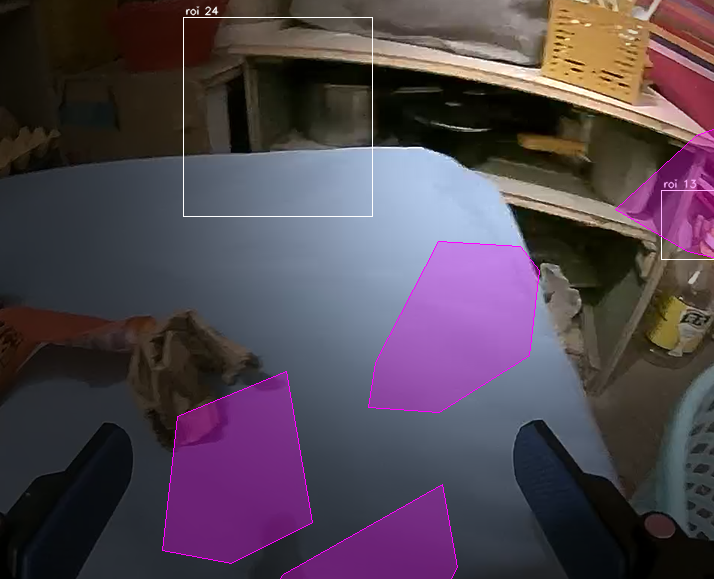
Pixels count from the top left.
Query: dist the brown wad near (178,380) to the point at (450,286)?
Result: roughly 175 millimeters
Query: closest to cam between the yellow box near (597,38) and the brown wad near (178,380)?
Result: The brown wad, it seems.
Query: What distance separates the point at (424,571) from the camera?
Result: Depth: 154 millimeters.
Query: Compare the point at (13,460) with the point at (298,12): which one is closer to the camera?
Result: The point at (13,460) is the nearer one.
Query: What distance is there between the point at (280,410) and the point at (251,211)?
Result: I get 187 millimeters.
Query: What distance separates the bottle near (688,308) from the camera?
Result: It's 824 millimeters away.
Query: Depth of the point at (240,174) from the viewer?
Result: Maybe 397 millimeters.
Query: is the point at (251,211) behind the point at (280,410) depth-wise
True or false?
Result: true
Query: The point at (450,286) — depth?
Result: Its depth is about 290 millimeters.
